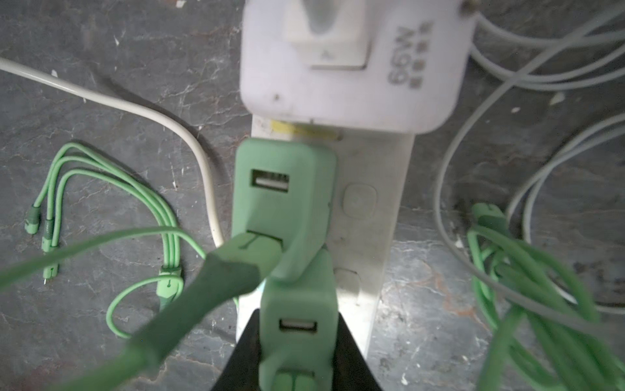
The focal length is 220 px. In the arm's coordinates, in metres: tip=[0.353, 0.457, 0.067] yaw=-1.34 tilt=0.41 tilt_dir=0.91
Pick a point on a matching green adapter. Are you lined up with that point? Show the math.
Matching green adapter: pixel (284, 203)
Going straight down, the gripper lands at: (296, 320)
Error right in the image ≈ 0.002 m
Error up in the image ≈ 0.053 m
Image right, in the arm's axes = (cos(yaw), sin(yaw)) = (cos(-1.34), sin(-1.34)) = (0.229, -0.973)
Image up, in the arm's axes = (-sin(yaw), cos(yaw)) = (0.973, 0.229)
Move = error right × image right + error up × image up = 0.002 × (0.229, -0.973) + 0.053 × (0.973, 0.229) = (0.052, 0.010) m
Goal = tip + move = (0.353, 0.457) + (0.052, 0.010) = (0.405, 0.467) m
Distance to move = √(0.052² + 0.010²) = 0.053 m
Lined up (within 0.02 m)? 0.053 ≥ 0.02, so no
